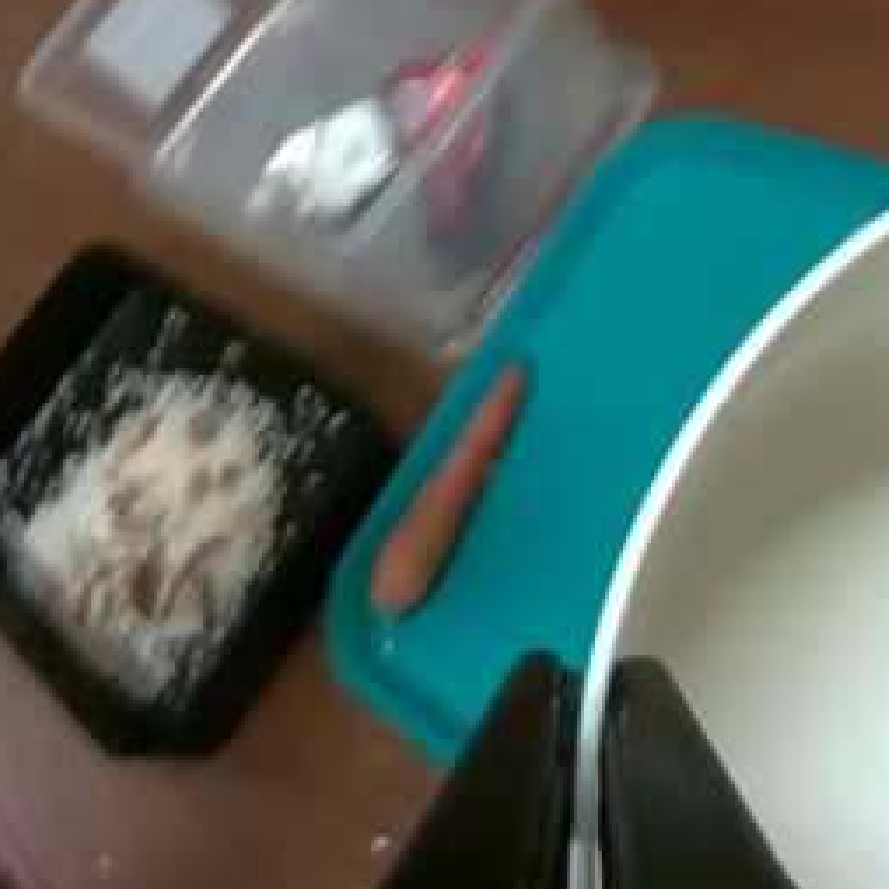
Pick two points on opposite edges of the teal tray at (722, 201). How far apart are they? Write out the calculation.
True size ≈ 30.3 cm
Opposite edges: (382, 711), (785, 139)
Apparent size = √((785 - 382)² + (711 - 139)²) = 700 px
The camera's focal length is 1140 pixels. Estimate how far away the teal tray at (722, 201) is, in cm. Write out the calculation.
Distance = focal length · true size / apparent size = 1140 · 30.3 / 700 = 49.3 cm
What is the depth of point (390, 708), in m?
0.458
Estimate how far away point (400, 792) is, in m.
0.458
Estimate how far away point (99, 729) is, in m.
0.514
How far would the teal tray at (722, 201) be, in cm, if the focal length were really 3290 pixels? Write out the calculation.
Distance = focal length · true size / apparent size = 3290 · 30.3 / 700 = 142.4 cm
